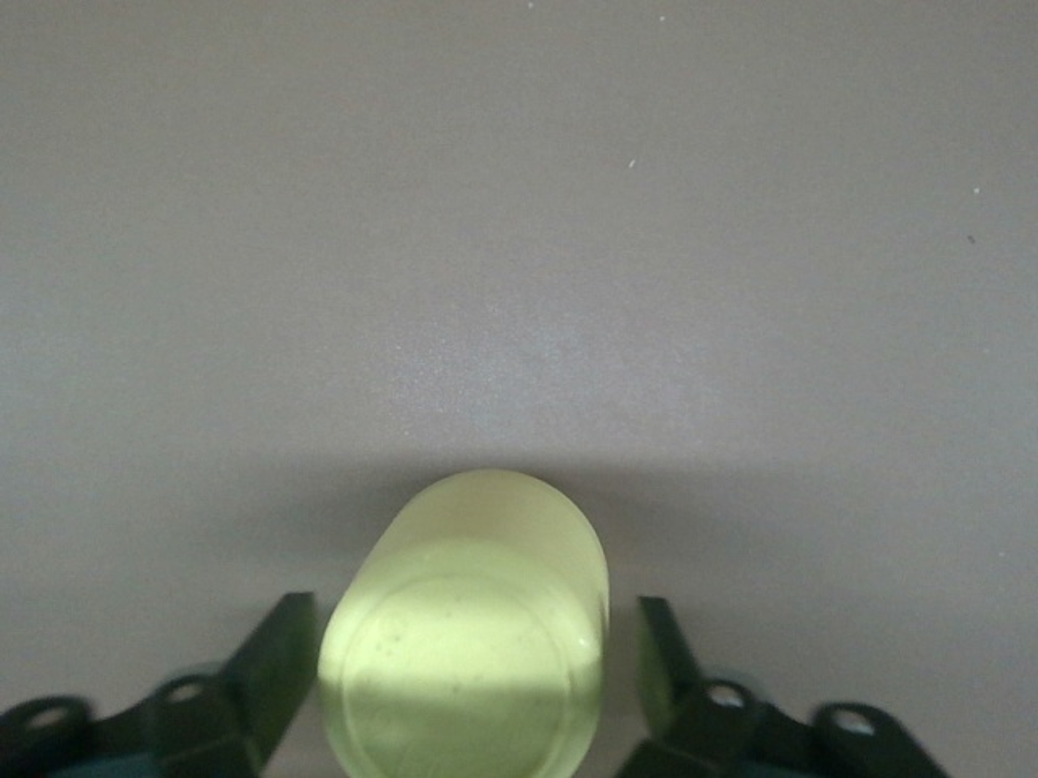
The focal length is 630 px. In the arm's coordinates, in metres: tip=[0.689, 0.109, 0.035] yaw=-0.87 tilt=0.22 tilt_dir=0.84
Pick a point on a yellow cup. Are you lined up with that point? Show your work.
Yellow cup: pixel (464, 634)
Going straight down, the gripper lands at: (481, 619)
Error right in the image ≈ 0.001 m
Error up in the image ≈ 0.009 m, ignoring height (the point only appears below the landing spot because of the viewpoint)
Image right, in the arm's axes = (cos(yaw), sin(yaw)) = (cos(-0.87), sin(-0.87)) = (0.645, -0.764)
Image up, in the arm's axes = (-sin(yaw), cos(yaw)) = (0.764, 0.645)
Move = error right * image right + error up * image up = 0.001 * (0.645, -0.764) + 0.009 * (0.764, 0.645) = (0.008, 0.005) m
New position = tip + move = (0.689, 0.109) + (0.008, 0.005) = (0.697, 0.114) m
Length of the move = sqrt(0.008^2 + 0.005^2) = 0.009 m
Lined up (within 0.02 m)? 0.009 < 0.02, so yes
